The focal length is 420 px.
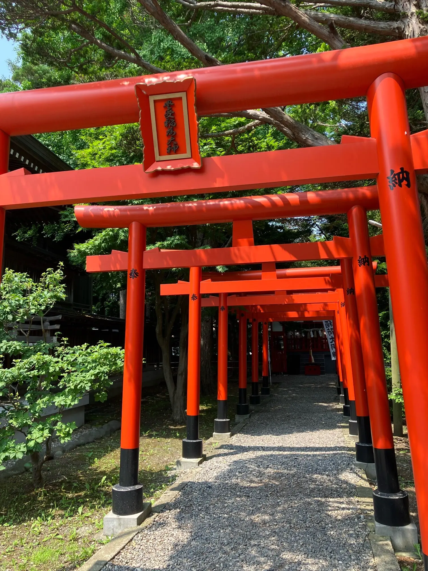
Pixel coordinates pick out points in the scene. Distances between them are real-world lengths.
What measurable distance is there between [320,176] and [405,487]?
535 centimetres

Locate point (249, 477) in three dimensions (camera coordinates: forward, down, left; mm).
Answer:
(6680, 3048, -563)

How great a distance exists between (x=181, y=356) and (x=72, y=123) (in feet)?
29.4

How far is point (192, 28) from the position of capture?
368 inches

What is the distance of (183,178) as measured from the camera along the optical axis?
11.4 ft

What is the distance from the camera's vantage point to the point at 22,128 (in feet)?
12.2

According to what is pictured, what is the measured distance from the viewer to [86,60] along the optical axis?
8625mm

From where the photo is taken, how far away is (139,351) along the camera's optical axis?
530 centimetres

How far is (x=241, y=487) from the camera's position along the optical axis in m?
6.25

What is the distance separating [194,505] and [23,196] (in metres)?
4.31

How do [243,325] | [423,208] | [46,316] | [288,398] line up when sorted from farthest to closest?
[288,398] → [243,325] → [46,316] → [423,208]

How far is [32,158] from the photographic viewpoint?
8.51 metres

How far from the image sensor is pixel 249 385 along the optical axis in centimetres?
2177

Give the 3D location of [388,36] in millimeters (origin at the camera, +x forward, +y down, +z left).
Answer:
(5867, -3470, -2425)

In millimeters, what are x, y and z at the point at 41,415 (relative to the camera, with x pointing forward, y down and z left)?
(6227, 1926, 2553)

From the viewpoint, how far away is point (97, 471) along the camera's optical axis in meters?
7.39

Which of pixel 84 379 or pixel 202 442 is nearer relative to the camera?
pixel 84 379

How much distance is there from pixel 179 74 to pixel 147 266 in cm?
273

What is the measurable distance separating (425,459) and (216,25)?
31.6ft

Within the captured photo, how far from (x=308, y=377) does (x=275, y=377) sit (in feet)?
6.40

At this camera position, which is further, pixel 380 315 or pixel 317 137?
pixel 380 315

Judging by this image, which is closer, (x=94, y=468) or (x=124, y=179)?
(x=124, y=179)

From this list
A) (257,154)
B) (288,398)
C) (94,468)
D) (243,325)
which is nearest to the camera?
(257,154)
